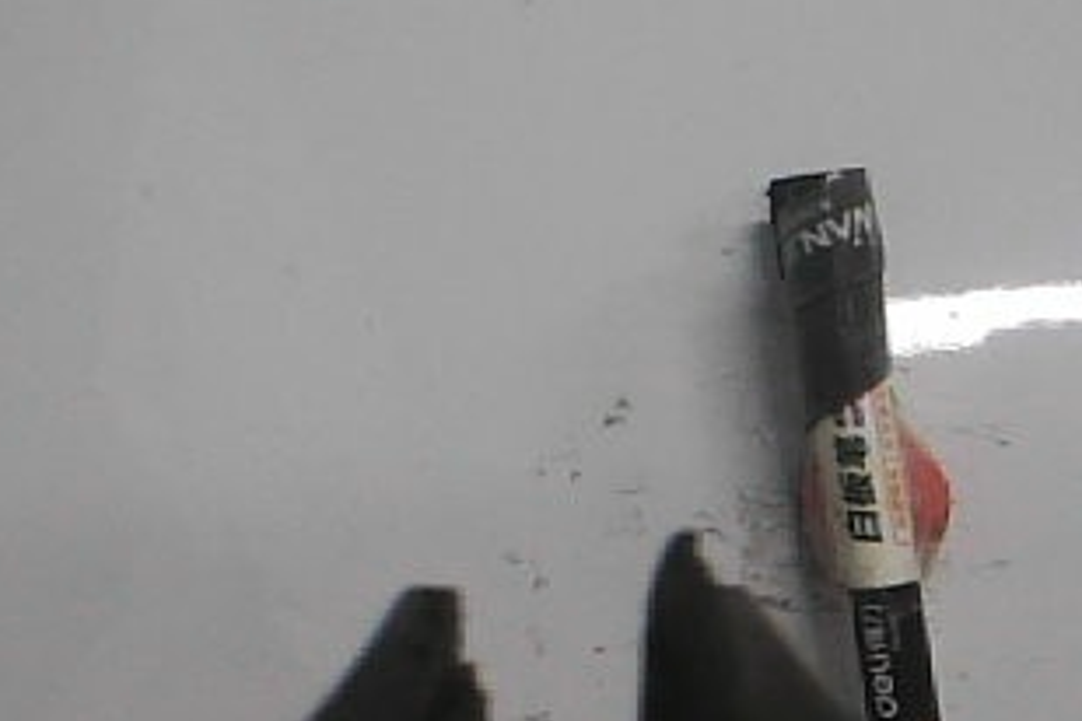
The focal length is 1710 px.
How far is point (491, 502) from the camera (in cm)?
36.4
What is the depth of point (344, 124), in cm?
37.2
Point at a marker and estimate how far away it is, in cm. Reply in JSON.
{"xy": [873, 488], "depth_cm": 33.1}
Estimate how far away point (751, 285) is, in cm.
36.2
